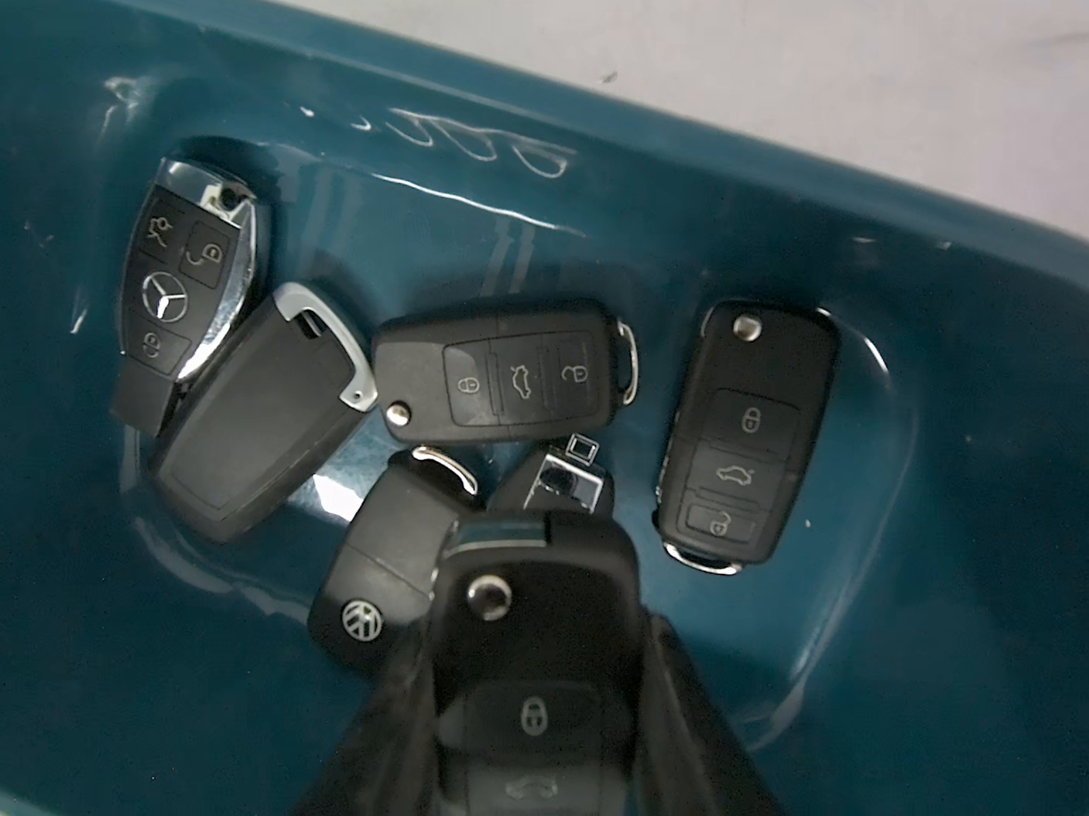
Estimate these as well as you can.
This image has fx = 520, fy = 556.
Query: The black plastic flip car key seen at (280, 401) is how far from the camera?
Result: 5.6 inches
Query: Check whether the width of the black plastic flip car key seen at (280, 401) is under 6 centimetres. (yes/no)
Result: Yes
